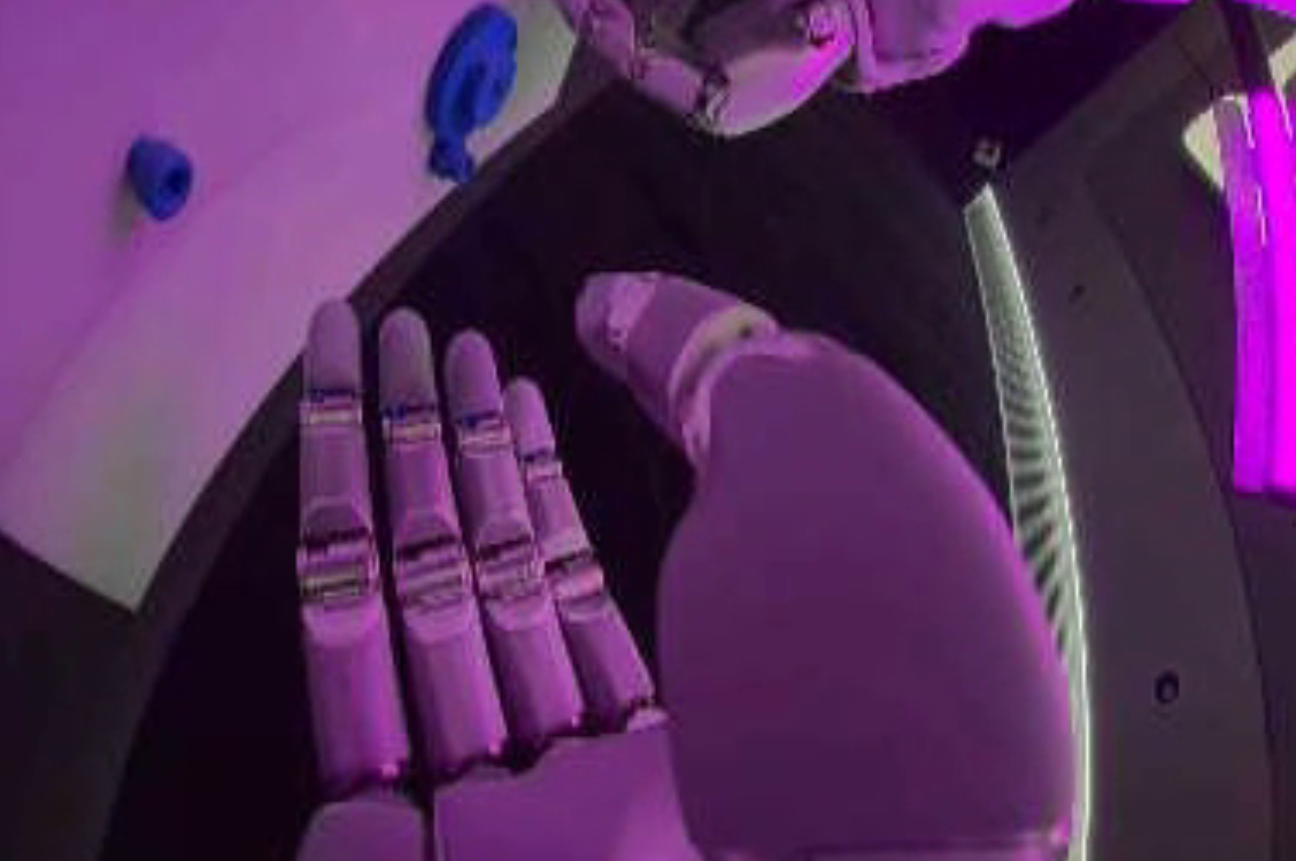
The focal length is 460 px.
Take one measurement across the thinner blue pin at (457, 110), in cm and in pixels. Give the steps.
True size: about 7.6 cm
Edge pixels: (431, 168), (503, 11)
Apparent size = sqrt((503 - 431)^2 + (168 - 11)^2) = 173 px
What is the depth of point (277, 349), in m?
0.162
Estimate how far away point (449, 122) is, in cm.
19.2
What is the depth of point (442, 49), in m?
0.164
